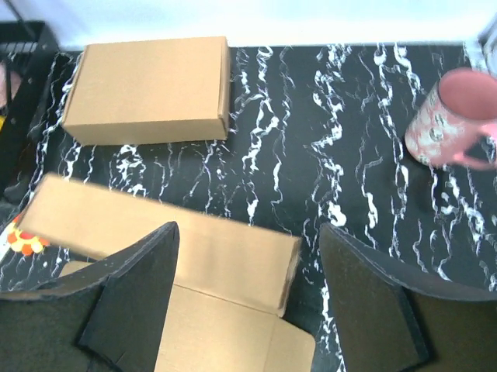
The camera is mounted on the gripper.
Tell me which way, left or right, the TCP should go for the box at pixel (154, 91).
left
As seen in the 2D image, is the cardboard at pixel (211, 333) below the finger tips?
Yes.
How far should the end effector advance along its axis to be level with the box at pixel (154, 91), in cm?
36.0
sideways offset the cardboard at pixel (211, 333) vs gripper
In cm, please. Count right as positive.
-5.0
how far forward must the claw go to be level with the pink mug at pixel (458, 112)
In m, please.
0.234
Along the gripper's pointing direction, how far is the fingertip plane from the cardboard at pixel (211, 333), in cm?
3.0
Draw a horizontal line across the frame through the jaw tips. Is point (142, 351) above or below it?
Below.
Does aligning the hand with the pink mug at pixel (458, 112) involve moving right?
Yes.
